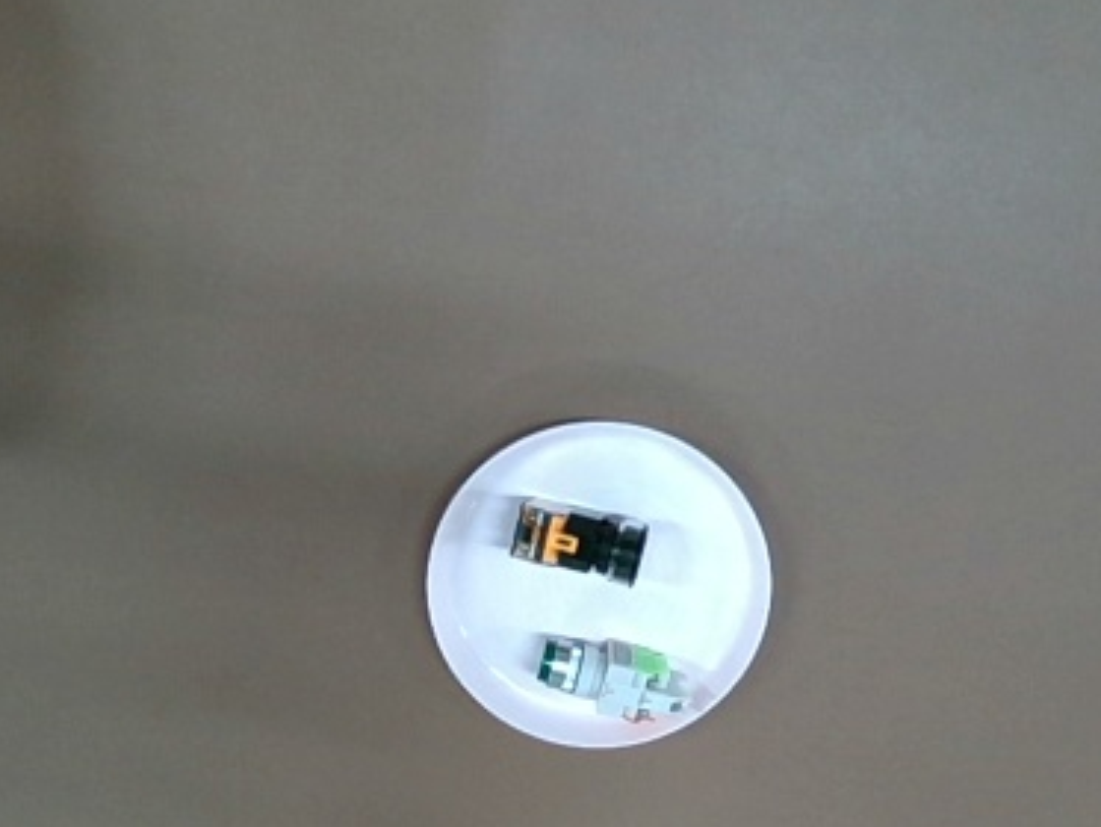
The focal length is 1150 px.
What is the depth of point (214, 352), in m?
0.59
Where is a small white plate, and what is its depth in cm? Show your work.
Position in the image: (701, 601)
Edges: (429, 584), (771, 584)
Apparent span = 771 - 429 = 342 px
Actual span: about 18.3 cm
Depth = focal length * actual span / apparent span = 1150 * 18.3 / 342 = 61.5 cm
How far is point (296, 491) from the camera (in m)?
0.61
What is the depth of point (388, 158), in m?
0.57
